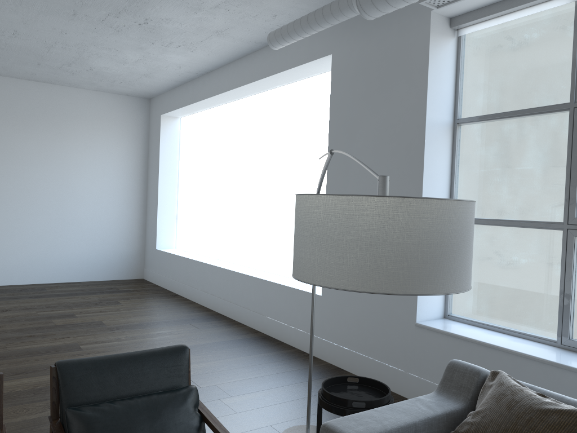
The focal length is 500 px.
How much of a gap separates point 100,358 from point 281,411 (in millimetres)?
1570

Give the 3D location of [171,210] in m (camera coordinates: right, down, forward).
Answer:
(-2.03, -0.11, 8.65)

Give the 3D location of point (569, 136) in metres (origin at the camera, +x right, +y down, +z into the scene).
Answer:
(1.80, -0.51, 3.19)

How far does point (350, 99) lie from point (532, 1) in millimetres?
1610

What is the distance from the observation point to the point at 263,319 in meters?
5.57

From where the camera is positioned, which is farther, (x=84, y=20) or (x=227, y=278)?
(x=227, y=278)

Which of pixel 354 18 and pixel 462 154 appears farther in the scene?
pixel 462 154

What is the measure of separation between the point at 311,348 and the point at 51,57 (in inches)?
216

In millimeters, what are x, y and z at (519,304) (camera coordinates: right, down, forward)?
(6630, 2534, 14358)

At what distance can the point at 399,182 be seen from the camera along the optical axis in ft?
13.0

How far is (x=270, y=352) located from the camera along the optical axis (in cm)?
485

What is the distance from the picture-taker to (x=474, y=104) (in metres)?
14.9

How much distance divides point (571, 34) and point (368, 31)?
13.8m

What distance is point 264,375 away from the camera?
13.8 ft

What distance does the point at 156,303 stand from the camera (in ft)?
22.7

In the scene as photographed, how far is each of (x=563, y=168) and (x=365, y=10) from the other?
13.9 meters

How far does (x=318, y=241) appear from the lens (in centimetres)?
110

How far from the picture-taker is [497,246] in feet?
47.6

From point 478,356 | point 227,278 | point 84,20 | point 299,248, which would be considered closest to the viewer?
point 299,248

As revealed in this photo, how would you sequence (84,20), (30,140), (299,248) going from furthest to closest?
(30,140), (84,20), (299,248)

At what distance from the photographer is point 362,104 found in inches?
171

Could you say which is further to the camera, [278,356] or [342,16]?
[278,356]

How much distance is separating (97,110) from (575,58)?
24.1 ft
